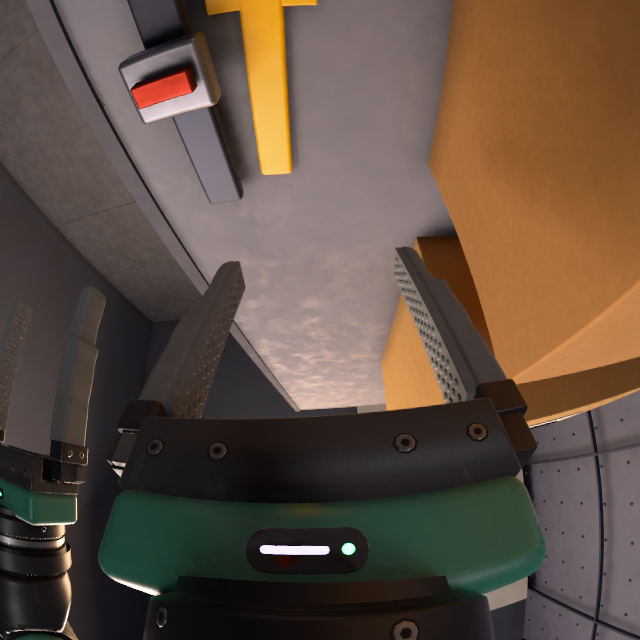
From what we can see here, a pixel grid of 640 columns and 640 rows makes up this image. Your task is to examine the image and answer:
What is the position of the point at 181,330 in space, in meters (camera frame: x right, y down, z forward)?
(-0.052, 0.004, 0.112)

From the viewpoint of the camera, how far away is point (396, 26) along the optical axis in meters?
0.155

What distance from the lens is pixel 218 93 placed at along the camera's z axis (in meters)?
0.172

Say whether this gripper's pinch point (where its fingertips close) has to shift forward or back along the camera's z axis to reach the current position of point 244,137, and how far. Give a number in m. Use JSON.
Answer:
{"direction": "forward", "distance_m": 0.078}

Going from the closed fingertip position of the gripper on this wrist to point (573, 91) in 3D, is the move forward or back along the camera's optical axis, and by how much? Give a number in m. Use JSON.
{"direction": "back", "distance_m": 0.092}

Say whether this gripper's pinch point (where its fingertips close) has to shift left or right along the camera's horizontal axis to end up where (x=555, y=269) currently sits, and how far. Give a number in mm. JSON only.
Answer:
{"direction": "right", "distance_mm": 110}

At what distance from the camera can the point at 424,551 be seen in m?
0.038

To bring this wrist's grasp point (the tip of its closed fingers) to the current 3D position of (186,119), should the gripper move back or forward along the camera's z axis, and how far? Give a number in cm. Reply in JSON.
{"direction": "forward", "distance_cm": 3.2}

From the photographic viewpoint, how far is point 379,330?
0.628m

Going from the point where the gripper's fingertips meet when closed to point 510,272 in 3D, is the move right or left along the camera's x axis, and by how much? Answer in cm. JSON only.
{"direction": "right", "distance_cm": 11.2}

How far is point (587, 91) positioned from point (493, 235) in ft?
0.372

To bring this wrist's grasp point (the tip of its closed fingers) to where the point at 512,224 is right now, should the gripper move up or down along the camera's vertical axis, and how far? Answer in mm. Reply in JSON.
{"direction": "up", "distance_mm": 26}

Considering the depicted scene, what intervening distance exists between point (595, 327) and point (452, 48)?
21.2 centimetres

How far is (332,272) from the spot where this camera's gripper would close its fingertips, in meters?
0.279

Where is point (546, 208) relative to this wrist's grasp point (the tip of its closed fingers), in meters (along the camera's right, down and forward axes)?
(0.108, -0.025, -0.049)

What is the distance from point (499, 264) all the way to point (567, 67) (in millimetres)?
123

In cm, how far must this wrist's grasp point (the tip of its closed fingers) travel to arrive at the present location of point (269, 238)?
22.4

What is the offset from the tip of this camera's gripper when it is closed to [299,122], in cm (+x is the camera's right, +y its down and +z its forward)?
(-1.6, -14.0, 6.9)

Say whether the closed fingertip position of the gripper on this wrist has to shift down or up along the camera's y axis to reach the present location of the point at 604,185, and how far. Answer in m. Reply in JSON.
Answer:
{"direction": "up", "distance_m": 0.022}

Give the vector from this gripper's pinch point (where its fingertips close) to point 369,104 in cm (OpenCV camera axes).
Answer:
(4.2, -15.1, 5.4)
